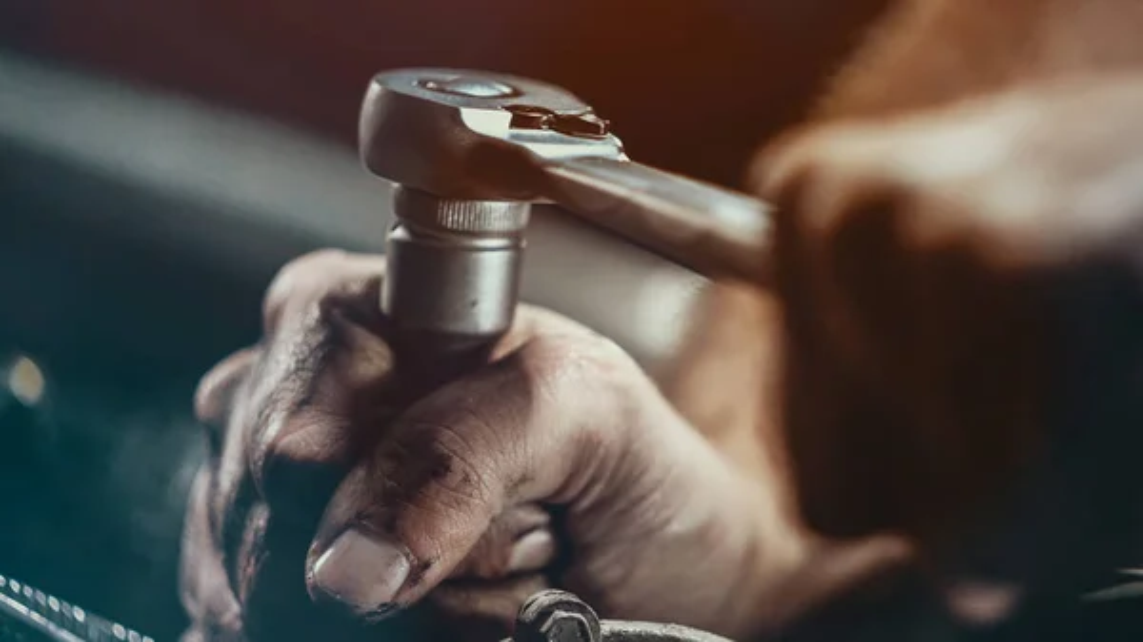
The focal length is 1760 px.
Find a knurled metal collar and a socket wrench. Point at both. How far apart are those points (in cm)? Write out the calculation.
Knurled metal collar: pixel (460, 214), depth ≈ 33.9 cm
Socket wrench: pixel (492, 191), depth ≈ 33.5 cm
Offset in the image plane ≈ 0.8 cm
Depth offset = 33.9 - 33.5 = 0.4 cm
Straight-line distance = √(offset in the image plane² + depth offset²) = √(0.8² + 0.4²) = 0.9 cm
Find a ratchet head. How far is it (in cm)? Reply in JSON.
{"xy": [475, 132], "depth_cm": 32.9}
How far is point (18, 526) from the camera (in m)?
0.39
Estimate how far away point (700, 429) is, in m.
0.35
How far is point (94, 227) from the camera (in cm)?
38.2
